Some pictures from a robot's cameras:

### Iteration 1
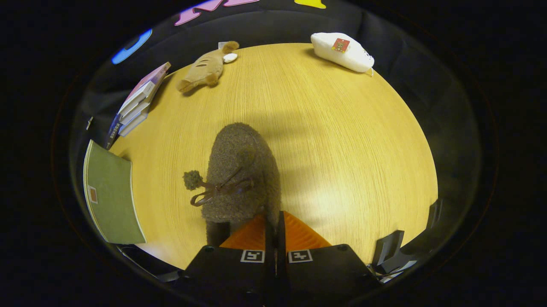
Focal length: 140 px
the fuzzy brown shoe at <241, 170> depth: 14.3 cm
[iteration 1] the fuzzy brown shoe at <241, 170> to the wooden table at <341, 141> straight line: 16.2 cm

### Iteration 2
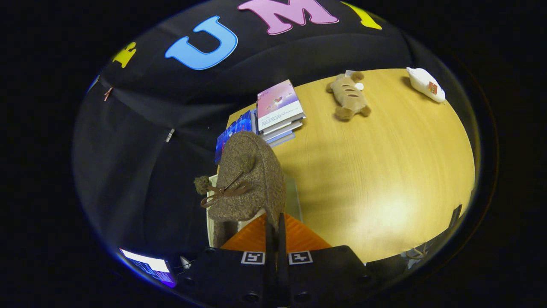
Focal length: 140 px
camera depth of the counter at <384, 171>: 29.2 cm
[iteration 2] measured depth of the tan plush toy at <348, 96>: 36.2 cm

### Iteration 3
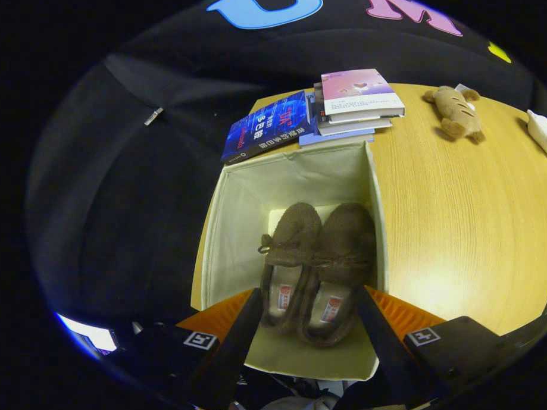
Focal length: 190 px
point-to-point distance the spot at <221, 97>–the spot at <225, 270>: 85.7 cm

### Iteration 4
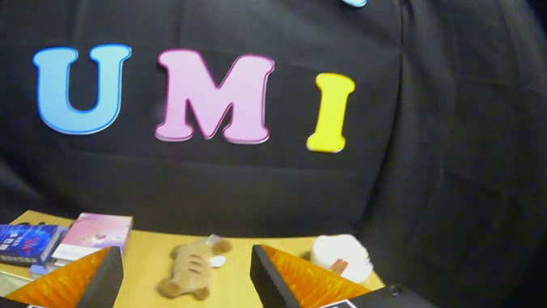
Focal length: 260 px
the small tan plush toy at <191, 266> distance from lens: 54.4 cm
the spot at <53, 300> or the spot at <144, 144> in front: the spot at <53, 300>
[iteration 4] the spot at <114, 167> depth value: 73.8 cm
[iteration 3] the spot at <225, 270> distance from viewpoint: 26.7 cm
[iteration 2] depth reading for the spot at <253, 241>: 8.6 cm
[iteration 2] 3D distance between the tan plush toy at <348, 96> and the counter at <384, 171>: 28.0 cm
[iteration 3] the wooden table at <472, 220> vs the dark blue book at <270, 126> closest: the wooden table
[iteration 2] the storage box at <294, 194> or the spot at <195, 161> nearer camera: the storage box at <294, 194>
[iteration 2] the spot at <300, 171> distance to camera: 43.1 cm
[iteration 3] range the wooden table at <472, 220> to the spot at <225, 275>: 43.3 cm
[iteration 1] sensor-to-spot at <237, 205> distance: 12.8 cm
